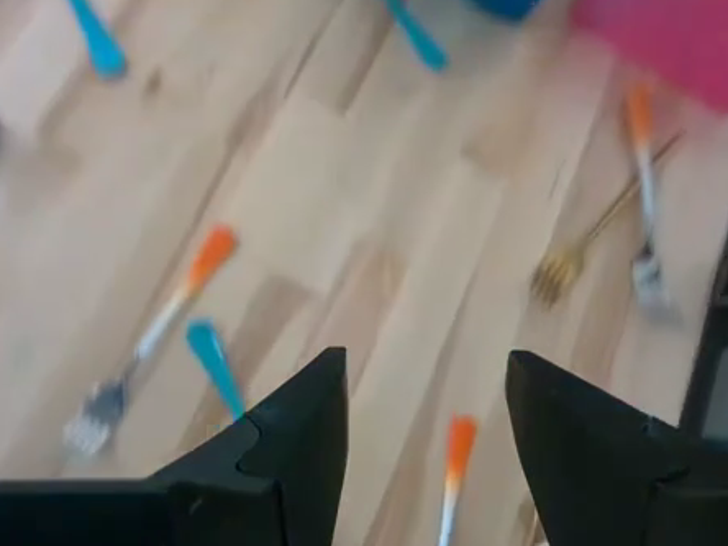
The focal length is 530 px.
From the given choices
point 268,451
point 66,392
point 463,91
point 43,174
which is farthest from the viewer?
point 463,91

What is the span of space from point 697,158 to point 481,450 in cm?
30.3

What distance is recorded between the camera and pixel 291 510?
62 millimetres

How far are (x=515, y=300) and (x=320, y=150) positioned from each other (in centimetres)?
17.8

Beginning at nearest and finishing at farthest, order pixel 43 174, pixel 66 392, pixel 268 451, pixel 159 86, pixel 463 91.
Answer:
pixel 268 451 < pixel 66 392 < pixel 43 174 < pixel 159 86 < pixel 463 91

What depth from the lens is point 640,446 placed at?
0.065m

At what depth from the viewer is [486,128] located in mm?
407

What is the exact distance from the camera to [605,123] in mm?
425

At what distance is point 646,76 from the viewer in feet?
1.447

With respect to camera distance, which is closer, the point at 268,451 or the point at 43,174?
the point at 268,451

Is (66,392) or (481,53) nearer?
(66,392)

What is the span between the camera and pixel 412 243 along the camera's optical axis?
14.90 inches

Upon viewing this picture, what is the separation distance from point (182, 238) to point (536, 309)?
252 mm

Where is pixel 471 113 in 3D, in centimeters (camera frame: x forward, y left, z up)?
(40.7, -8.3, 12.2)

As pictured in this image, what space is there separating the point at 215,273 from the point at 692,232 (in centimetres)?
37.0

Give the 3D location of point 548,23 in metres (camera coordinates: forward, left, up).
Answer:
(0.436, -0.153, 0.207)

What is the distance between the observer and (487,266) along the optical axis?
15.12 inches

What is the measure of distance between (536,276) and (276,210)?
0.638 ft

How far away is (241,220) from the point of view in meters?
0.363

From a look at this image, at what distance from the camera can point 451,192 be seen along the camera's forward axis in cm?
39.1

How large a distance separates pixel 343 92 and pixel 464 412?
0.806ft

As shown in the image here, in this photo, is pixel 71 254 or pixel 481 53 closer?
pixel 71 254

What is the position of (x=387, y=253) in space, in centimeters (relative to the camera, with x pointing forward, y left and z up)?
(37.4, -1.7, 1.4)
